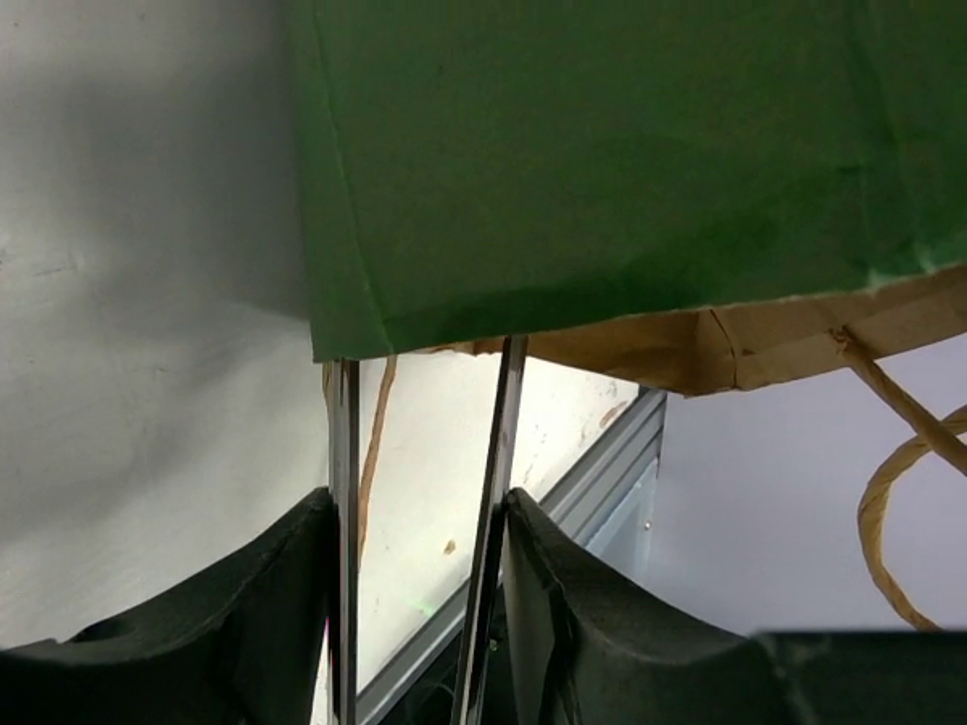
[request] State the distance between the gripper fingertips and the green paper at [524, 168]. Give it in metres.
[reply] About 0.082 m.
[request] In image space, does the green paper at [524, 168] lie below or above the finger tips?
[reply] Above.
